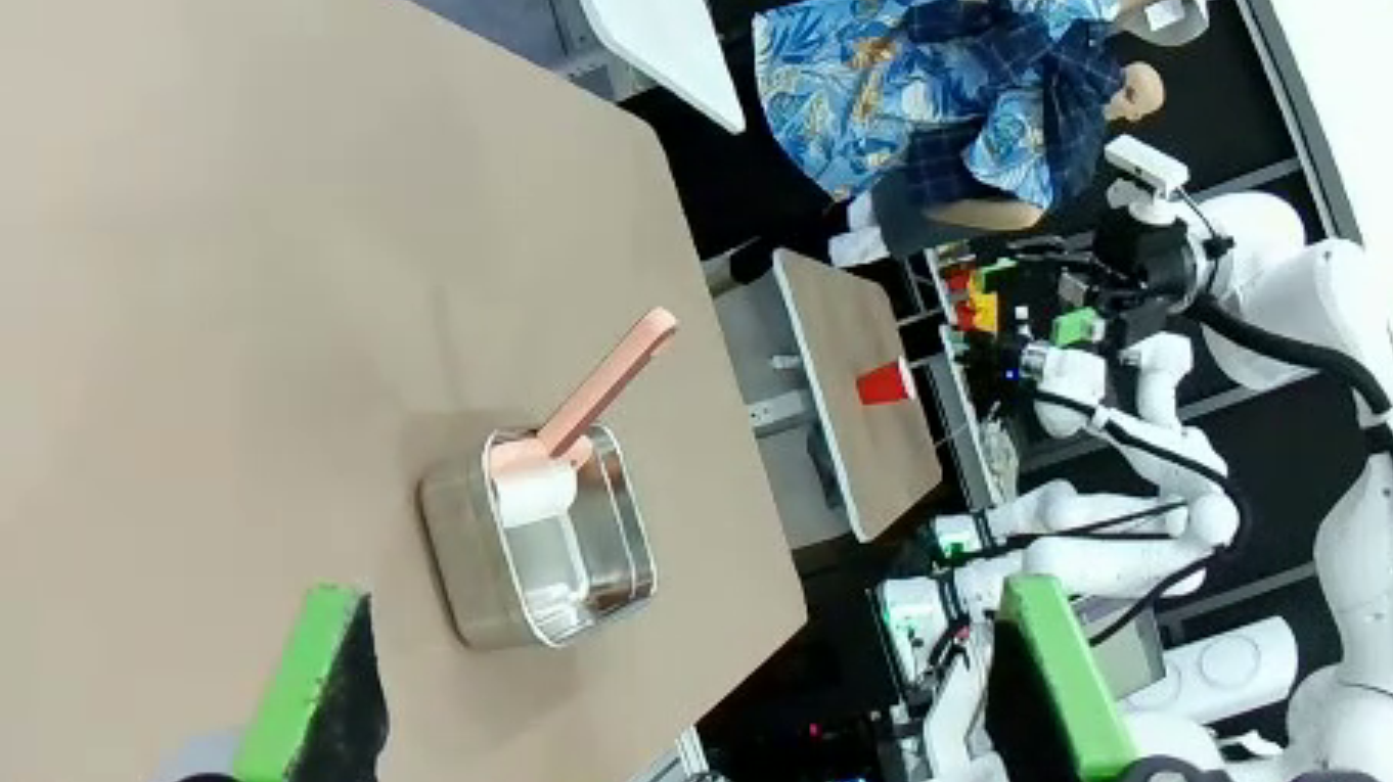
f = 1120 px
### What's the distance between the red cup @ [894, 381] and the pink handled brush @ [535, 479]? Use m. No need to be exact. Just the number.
1.92

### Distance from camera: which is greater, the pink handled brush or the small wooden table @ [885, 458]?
small wooden table

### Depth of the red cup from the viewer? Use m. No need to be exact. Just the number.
2.47

